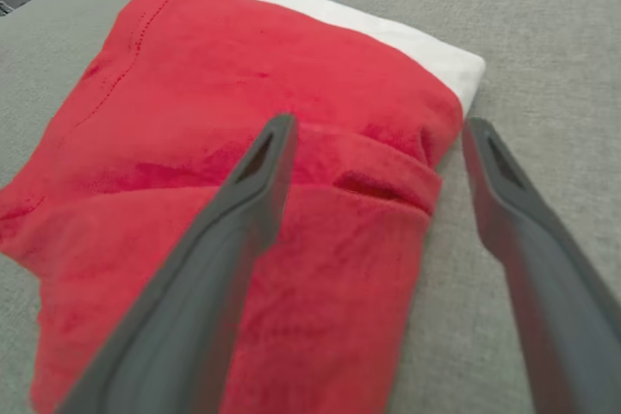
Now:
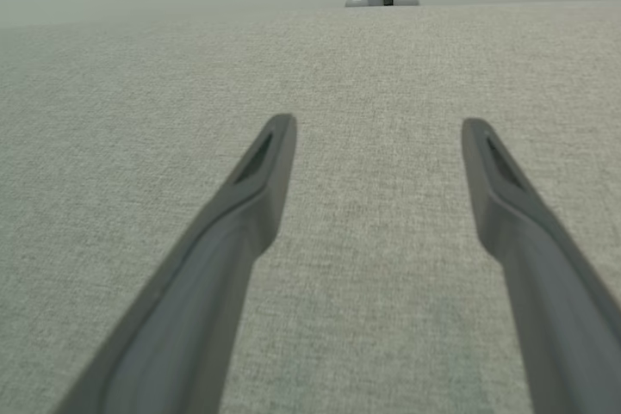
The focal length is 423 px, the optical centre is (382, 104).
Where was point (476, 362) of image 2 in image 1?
out of view
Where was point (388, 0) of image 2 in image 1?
out of view
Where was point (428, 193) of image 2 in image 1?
out of view
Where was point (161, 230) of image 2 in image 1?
hidden
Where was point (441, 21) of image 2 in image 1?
out of view
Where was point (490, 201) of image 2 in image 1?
on the gripper
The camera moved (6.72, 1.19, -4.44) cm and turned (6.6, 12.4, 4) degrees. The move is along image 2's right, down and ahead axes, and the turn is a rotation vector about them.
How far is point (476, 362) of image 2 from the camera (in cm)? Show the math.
Same point in image 1: out of view, so can't triangulate
Estimated depth ~ 13.0 cm
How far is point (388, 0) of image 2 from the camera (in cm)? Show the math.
Same point in image 1: out of view, so can't triangulate
Estimated depth ~ 67.7 cm
